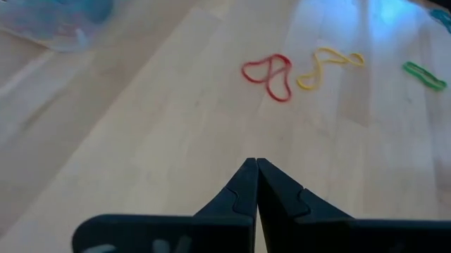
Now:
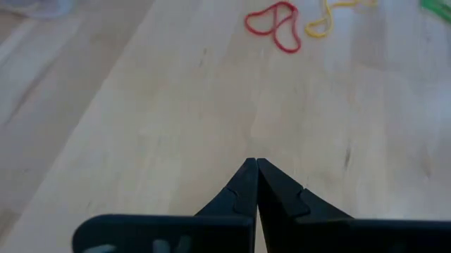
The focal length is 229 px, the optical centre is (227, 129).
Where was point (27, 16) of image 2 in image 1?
[48, 48]
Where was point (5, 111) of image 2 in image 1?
[10, 131]
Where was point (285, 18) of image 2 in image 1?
[279, 69]
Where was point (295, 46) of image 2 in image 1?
[286, 96]
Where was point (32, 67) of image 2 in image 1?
[43, 93]
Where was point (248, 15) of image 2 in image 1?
[245, 63]
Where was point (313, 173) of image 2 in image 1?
hidden
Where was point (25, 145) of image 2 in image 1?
[22, 165]
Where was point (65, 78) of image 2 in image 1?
[71, 106]
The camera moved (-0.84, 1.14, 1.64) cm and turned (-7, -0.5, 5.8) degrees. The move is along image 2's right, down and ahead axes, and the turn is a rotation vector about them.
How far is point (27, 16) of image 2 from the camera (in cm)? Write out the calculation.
Match in image 1: (48, 48)
Lens distortion: small
With the camera's turn undone = (48, 48) rotated by (7, 0.5, -5.8) degrees = (34, 35)
Disparity in y = 35 - 16 = 19 px
Pixels from centre = 35 - 129 = -94 px
Depth = (focal length · move down - pixels from centre · move ahead) / disparity = (229 · 1.14 - (-94) · 1.64) / 19 = (261.06 - (-154.16)) / 19 = 415.22 / 19 = 21.9 cm
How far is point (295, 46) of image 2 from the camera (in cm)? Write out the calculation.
Match in image 1: (286, 96)
Lens distortion: small
With the camera's turn undone = (286, 96) rotated by (7, 0.5, -5.8) degrees = (285, 61)
Disparity in y = 61 - 46 = 15 px
Pixels from centre = 61 - 129 = -68 px
Depth = (focal length · move down - pixels from centre · move ahead) / disparity = (229 · 1.14 - (-68) · 1.64) / 15 = (261.06 - (-111.52)) / 15 = 372.58 / 15 = 24.8 cm
